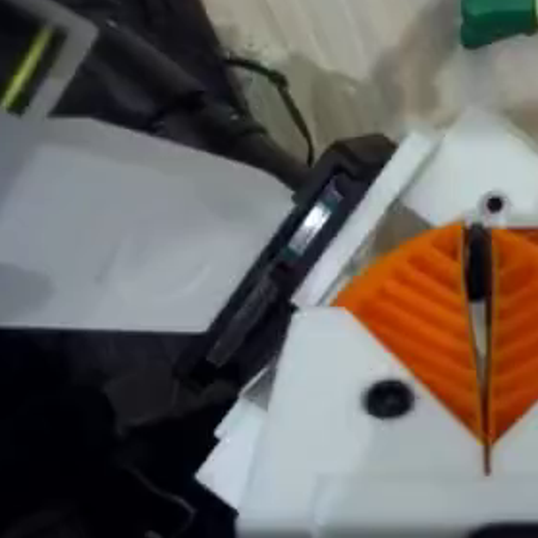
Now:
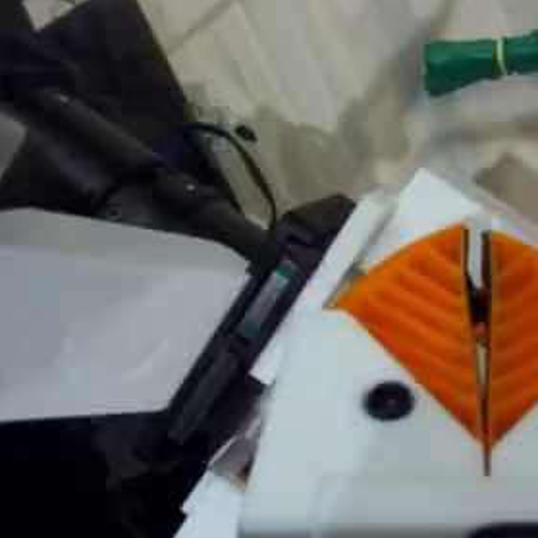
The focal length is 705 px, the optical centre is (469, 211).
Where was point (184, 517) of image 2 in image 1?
[216, 440]
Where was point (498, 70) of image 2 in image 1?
[536, 25]
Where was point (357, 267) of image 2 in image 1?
[398, 205]
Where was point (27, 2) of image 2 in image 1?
out of view
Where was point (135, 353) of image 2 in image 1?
[184, 272]
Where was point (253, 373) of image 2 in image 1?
[293, 301]
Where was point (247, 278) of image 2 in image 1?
[292, 206]
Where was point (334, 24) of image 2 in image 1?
out of view
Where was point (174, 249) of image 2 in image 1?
[224, 172]
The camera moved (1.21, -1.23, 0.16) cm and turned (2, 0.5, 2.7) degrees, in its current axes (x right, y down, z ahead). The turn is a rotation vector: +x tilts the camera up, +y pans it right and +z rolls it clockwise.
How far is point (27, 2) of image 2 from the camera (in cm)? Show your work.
In image 1: out of view, so can't triangulate
Estimated depth ≈ 44.1 cm
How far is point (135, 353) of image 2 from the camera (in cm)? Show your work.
In image 1: (184, 272)
Lens distortion: small
Without the rotation = (184, 272) rotated by (-2, -0.5, -2.7) degrees = (179, 311)
Shift in x = 179 - 135 = 44 px
Pixels from centre = 179 - 469 = -290 px
Depth = (focal length × move right - pixels from centre × move ahead) / shift = (705 × 1.21 - (-290) × 0.16) / 44 = (853.05 - (-46.4)) / 44 = 899.45 / 44 = 20.4 cm
